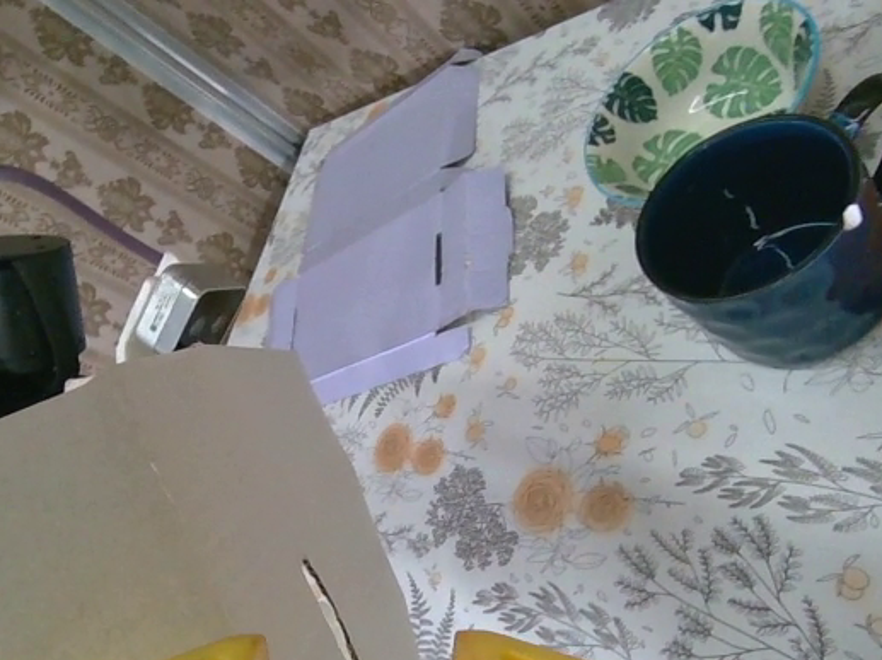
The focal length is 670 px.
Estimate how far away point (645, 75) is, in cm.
39.9
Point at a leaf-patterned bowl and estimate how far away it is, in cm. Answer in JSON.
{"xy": [736, 60], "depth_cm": 37.6}
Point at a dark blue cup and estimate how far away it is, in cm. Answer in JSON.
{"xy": [763, 234], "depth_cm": 34.0}
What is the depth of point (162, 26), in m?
0.773
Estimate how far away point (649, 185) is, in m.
0.404
